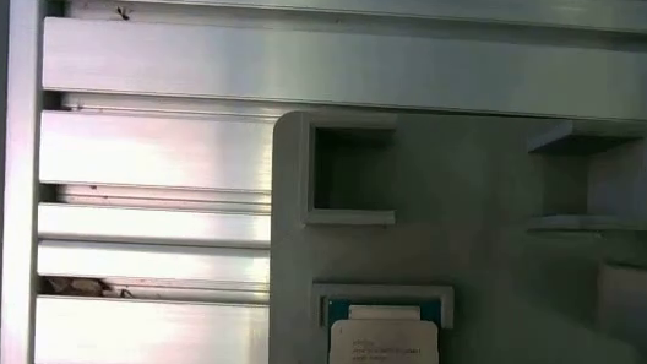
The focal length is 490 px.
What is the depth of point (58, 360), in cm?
20.8
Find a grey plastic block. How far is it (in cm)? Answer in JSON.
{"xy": [601, 168], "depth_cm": 19.4}
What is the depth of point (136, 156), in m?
0.207
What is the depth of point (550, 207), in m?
0.205
